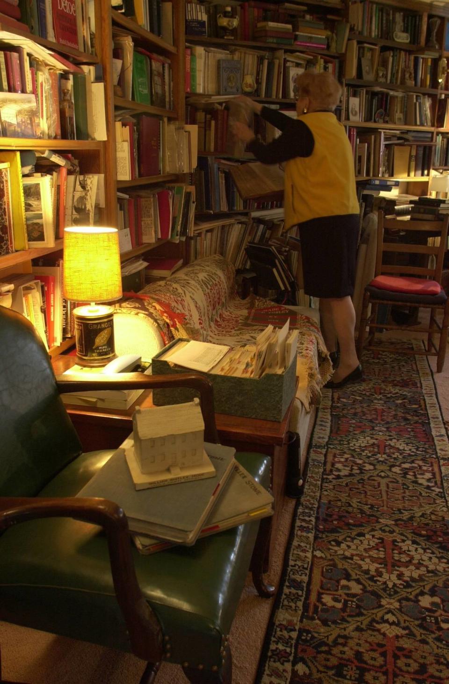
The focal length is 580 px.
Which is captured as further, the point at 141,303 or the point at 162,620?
the point at 141,303

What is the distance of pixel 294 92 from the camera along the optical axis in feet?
12.8

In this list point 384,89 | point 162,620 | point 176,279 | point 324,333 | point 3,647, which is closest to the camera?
point 162,620

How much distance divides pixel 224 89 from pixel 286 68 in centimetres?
62

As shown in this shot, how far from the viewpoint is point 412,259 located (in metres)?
4.20

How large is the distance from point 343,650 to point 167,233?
81.8 inches

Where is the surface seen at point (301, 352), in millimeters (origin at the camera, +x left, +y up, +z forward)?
(-341, -48, 2535)

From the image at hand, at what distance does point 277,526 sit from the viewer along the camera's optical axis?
1.90 m

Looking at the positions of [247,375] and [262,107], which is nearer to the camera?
[247,375]

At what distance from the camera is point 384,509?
6.98 feet

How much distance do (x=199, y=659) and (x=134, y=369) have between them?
37.1 inches

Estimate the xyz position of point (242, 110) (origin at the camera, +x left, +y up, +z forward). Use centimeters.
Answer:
(-10, 128, 320)

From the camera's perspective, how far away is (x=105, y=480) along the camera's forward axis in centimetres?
124

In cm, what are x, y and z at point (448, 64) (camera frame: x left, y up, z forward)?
(-185, 230, 476)

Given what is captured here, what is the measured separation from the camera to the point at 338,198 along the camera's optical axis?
275 cm

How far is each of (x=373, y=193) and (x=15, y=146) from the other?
3.62m

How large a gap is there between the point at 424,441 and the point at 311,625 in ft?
4.23

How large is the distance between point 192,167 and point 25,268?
5.05ft

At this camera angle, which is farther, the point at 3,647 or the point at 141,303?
the point at 141,303

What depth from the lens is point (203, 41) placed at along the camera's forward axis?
3.54 meters

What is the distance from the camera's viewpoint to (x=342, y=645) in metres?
1.53

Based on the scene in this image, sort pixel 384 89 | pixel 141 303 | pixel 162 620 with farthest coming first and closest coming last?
pixel 384 89 → pixel 141 303 → pixel 162 620

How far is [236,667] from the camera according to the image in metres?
1.45
